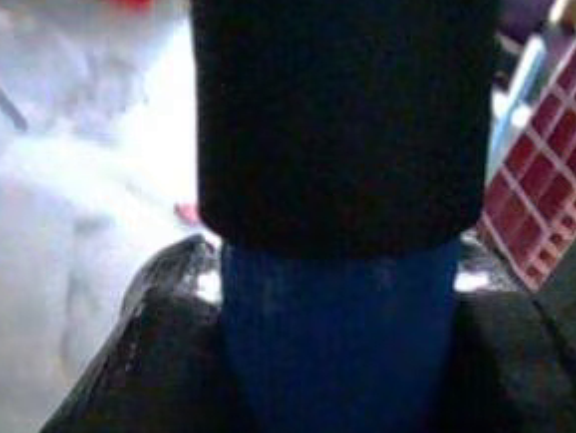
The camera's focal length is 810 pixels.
What's the depth to the spot at pixel (289, 296)? Roughly is fine.
Answer:
0.06 m
More than 0.03 m between the camera and the blue handle near (341, 388)? Answer yes or no.
Answer:
yes
what depth is the spot at pixel (517, 394) at
Roughly is fine.
Answer:
0.06 m
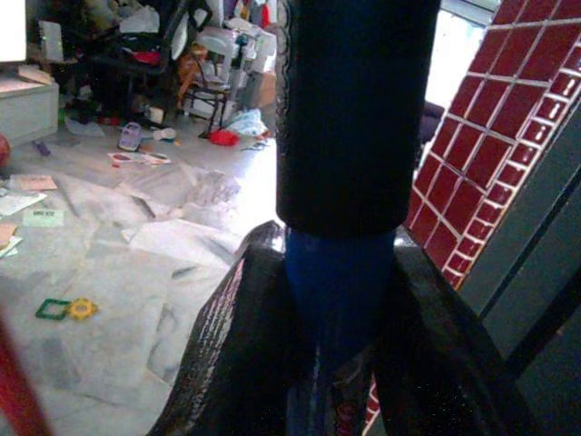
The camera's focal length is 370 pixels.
What's the depth to the spot at pixel (413, 290)? Roughly is fine.
Answer:
0.06 m
More than 0.03 m between the camera and the spot at pixel (212, 302)? Answer yes or no.
Answer:
yes
what depth is the blue broom handle near (338, 310) at
Roughly is fine.
Answer:
0.07 m
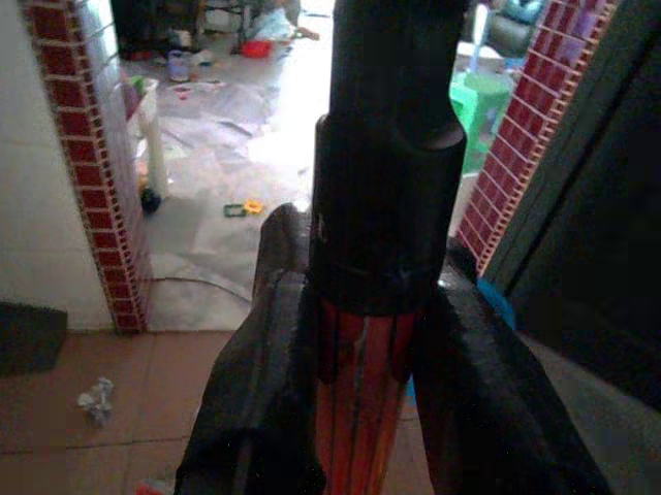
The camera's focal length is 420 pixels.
What's the depth to the red handle near (362, 413)? Roughly is fine.
Answer:
0.09 m
More than 0.038 m between the camera and the spot at pixel (354, 382)? Answer yes or no.
Answer:
yes
what depth is the spot at pixel (113, 189) at
Roughly is fine.
Answer:
0.75 m
